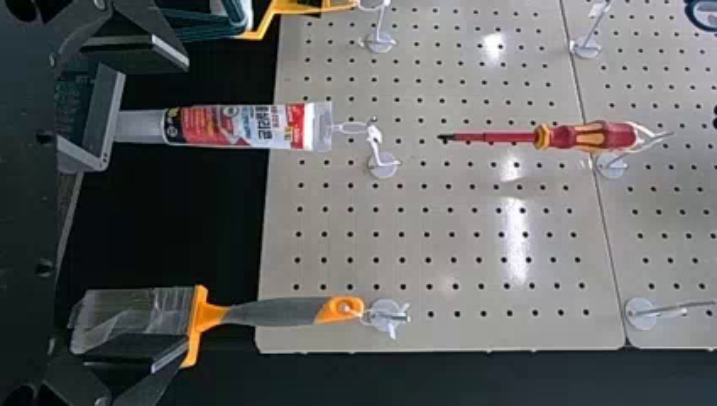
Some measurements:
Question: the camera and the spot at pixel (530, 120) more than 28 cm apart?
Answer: yes

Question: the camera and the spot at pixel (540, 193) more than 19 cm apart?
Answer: yes

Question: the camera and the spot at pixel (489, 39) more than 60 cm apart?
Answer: no

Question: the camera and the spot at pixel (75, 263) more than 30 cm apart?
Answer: yes

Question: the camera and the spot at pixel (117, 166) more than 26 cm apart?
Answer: yes

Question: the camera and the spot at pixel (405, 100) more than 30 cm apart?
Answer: yes

